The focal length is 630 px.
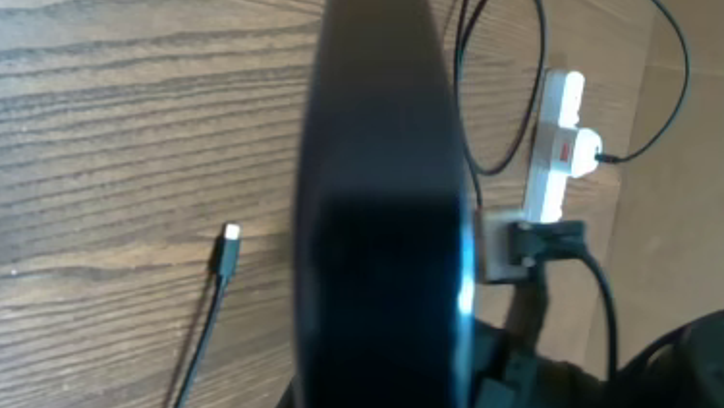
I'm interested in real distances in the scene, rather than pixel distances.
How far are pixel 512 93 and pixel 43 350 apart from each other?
45.5 centimetres

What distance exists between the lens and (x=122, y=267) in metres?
0.30

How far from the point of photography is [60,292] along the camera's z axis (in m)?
0.28

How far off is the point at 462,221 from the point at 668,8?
103.2cm

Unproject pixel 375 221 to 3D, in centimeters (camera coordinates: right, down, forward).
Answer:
(0.1, 0.1, 5.0)

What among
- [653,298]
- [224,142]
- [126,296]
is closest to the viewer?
[126,296]

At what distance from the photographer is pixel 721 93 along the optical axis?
89.2 cm

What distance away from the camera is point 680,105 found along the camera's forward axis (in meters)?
0.93

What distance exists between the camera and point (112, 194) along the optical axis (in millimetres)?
286

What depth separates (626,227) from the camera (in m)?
1.00

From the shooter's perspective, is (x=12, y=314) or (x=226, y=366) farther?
(x=226, y=366)

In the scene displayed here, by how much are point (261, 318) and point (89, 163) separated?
6.11 inches

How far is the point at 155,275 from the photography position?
0.32m

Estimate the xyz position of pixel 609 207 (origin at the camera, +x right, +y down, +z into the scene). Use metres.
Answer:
(0.386, 0.005, 0.968)

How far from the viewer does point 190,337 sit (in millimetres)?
347

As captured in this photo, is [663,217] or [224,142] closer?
[224,142]

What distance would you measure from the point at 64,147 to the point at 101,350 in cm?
10.1

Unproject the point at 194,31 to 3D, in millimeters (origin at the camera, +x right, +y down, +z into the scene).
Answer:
(-80, -82, 295)

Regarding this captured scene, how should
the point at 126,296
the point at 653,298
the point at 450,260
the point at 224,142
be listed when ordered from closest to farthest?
the point at 450,260 < the point at 126,296 < the point at 224,142 < the point at 653,298

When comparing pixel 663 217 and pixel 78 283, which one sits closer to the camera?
pixel 78 283

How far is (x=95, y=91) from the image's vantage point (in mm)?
266

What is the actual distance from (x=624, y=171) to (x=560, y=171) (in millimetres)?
419

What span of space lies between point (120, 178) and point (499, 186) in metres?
0.41
